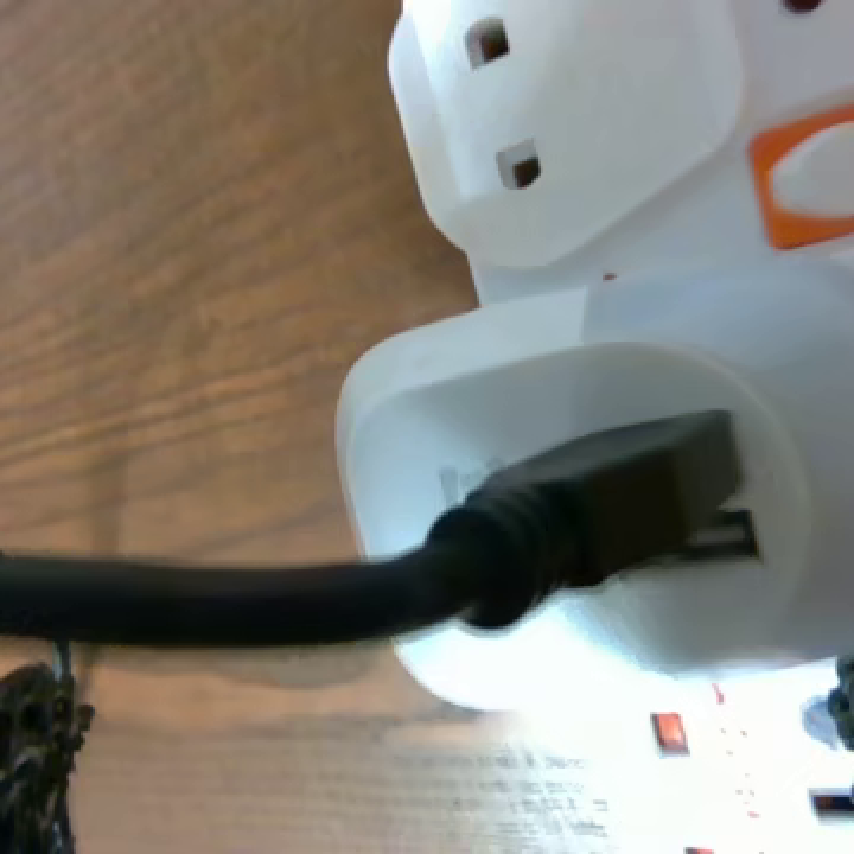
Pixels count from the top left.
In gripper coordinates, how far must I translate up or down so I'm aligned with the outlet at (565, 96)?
Up by 0.068 m
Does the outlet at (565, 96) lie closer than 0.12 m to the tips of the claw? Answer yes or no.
Yes
